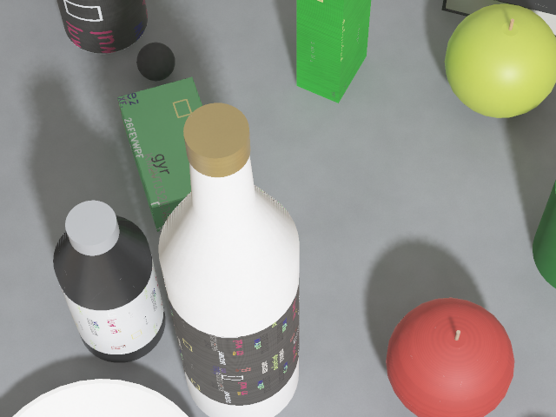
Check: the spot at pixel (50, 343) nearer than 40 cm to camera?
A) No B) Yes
A
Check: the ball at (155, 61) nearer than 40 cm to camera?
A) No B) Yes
A
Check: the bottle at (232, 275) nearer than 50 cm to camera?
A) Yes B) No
B
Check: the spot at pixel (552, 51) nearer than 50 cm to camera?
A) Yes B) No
B
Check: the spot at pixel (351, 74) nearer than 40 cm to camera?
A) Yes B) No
B
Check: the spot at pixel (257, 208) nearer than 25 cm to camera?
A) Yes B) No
B
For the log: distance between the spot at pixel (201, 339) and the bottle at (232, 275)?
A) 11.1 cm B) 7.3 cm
B
